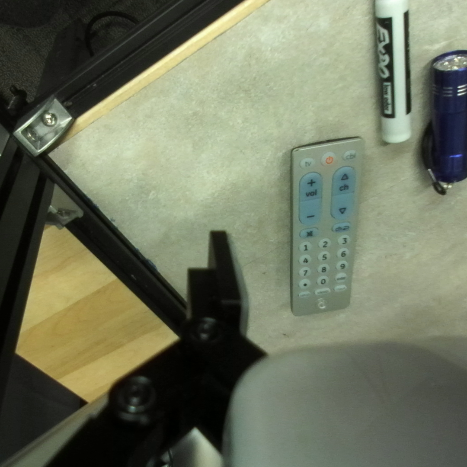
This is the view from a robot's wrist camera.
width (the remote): 48 mm
